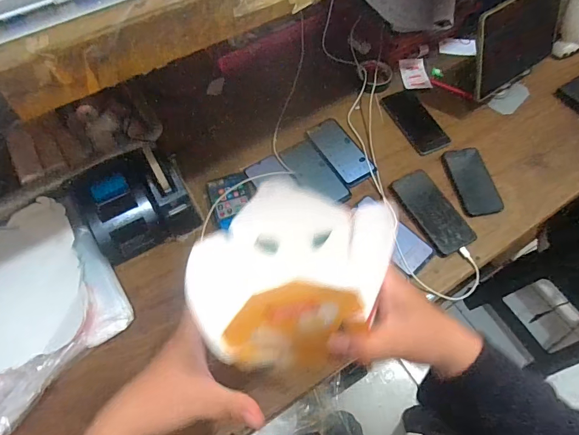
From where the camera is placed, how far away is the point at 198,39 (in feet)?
1.42

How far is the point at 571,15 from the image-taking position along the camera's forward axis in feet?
2.69

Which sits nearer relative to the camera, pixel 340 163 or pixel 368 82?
pixel 340 163

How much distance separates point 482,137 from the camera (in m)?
0.79

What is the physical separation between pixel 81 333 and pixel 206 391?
1.314 feet

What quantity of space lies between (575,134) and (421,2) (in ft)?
1.35

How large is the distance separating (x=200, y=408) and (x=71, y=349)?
402 mm

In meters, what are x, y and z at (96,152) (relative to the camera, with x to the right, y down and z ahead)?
(-0.343, -0.115, 0.691)

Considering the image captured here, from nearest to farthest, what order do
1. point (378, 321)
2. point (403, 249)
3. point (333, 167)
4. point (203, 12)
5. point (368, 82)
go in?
point (378, 321) → point (203, 12) → point (403, 249) → point (333, 167) → point (368, 82)

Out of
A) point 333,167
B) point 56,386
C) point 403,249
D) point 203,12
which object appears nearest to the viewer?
point 203,12

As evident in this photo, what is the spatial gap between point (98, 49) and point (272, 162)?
0.41 meters

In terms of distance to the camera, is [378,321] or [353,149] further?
[353,149]

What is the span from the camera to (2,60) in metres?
0.34

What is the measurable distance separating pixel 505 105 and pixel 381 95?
261 mm

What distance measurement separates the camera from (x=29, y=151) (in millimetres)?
667

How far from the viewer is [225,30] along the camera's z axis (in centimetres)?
44.1

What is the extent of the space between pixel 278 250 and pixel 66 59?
0.27 meters

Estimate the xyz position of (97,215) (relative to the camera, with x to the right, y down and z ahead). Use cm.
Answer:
(-32.3, -0.4, 65.5)

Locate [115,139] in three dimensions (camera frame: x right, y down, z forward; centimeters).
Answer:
(-31.3, -14.1, 70.0)

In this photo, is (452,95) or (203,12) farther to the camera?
(452,95)

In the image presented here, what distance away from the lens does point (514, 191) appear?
74.7cm

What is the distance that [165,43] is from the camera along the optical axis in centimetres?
41.3

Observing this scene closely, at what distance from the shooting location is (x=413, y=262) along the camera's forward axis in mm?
672
